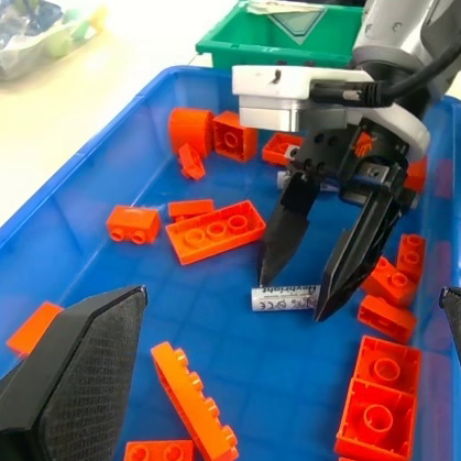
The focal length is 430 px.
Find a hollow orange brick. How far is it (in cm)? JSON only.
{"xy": [215, 439], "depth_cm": 17.6}
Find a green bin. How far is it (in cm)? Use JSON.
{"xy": [317, 37], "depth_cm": 42.5}
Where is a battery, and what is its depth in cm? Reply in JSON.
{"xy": [278, 297], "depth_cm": 24.7}
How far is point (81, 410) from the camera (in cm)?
6.7
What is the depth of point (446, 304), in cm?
10.4
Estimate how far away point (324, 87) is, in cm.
19.2
